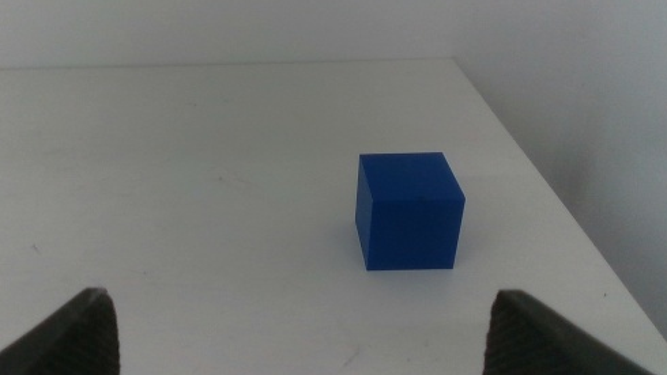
How far should the jaws open to grab the blue cube? (in centimetres) -> around 6.5 centimeters
Tell me how far into the scene the blue cube sits, measured from the camera. (in centimetres) -> around 34.3 centimeters
